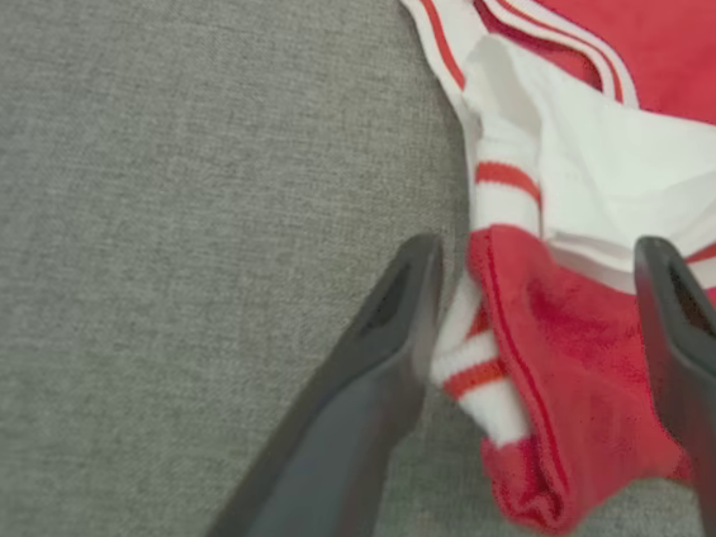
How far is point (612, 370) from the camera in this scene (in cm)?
12.5

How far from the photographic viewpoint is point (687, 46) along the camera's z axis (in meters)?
0.183

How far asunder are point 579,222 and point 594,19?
0.324ft

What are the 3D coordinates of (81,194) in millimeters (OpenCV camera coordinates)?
(-59, -17, 154)

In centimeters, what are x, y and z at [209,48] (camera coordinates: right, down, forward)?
(-3.8, -5.9, 17.5)

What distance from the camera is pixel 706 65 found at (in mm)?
179

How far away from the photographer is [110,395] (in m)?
0.137

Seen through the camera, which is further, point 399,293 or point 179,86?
point 179,86

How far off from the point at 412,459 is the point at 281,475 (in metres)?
0.067

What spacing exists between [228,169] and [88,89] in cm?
4.1

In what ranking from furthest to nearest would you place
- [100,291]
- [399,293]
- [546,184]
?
[100,291]
[546,184]
[399,293]

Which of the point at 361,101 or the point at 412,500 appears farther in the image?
the point at 361,101

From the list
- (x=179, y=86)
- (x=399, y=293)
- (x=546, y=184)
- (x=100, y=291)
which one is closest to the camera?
(x=399, y=293)

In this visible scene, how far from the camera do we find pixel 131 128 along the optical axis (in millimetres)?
162

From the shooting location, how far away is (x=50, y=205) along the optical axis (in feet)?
0.500

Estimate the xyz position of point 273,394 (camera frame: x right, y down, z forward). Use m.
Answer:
(-0.016, 0.026, 0.137)

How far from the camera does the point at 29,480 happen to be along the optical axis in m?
0.131

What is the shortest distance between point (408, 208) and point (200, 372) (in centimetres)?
5.8

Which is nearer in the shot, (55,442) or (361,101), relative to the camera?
(55,442)

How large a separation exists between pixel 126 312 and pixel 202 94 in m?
0.059

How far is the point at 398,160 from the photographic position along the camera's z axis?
16.1 cm

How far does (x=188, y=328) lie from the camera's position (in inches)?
5.60

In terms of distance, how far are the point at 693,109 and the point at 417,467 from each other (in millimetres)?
131
